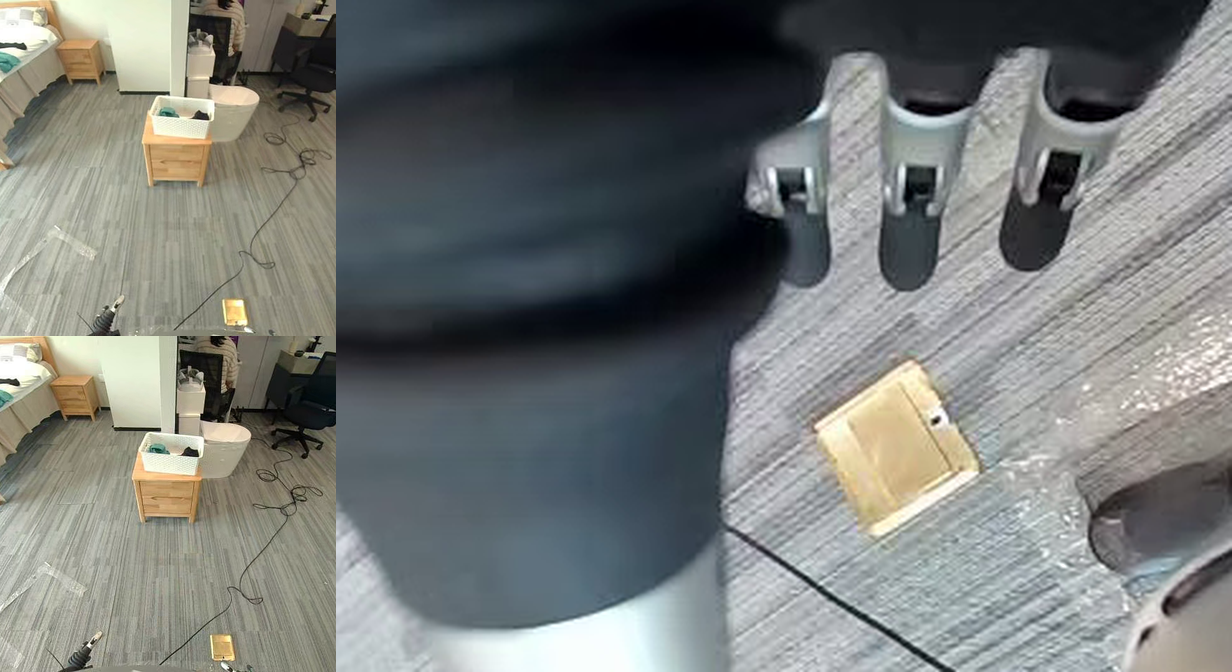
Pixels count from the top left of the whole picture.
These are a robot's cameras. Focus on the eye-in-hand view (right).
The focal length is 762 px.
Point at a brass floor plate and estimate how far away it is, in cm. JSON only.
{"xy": [899, 448], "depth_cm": 64.9}
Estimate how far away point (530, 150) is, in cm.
4.0
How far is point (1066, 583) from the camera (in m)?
0.602
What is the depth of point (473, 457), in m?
0.050
